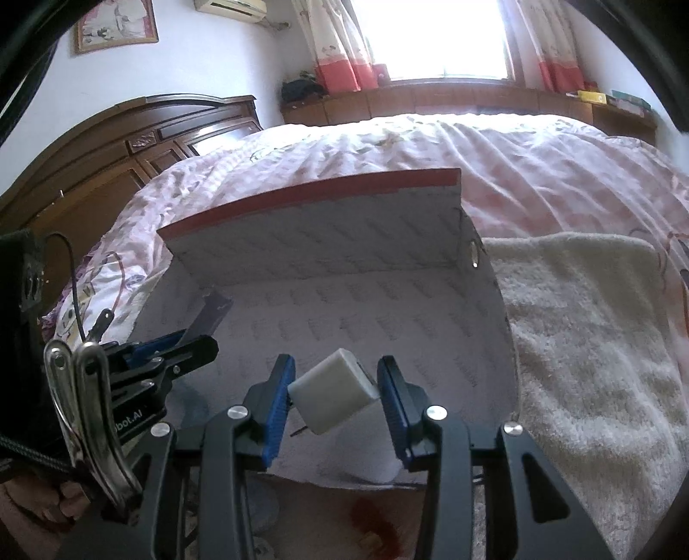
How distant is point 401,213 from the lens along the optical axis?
17.0 centimetres

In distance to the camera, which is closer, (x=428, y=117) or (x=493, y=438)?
(x=493, y=438)

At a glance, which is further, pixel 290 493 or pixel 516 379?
pixel 290 493

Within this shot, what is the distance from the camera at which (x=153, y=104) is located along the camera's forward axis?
2.655 ft

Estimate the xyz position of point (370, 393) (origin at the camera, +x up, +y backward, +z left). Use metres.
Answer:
(-0.038, -0.097, -0.014)

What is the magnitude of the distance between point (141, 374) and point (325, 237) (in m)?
0.160

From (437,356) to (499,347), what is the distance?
0.168ft

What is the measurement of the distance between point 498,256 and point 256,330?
0.714 ft

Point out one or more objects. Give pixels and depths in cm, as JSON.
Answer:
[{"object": "box", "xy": [487, 328], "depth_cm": 13.1}, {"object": "white plug", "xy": [334, 396], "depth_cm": 9.8}]

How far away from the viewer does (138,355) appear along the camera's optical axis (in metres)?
0.139

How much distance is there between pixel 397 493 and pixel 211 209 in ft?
0.797

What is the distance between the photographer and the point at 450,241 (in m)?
0.179

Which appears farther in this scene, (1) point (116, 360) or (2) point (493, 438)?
(1) point (116, 360)

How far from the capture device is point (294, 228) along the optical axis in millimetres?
200

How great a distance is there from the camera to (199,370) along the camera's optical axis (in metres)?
0.202

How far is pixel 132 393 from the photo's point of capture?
0.281ft

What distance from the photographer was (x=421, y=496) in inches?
4.15

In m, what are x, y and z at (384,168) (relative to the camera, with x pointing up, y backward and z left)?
(0.182, -0.344, -0.073)
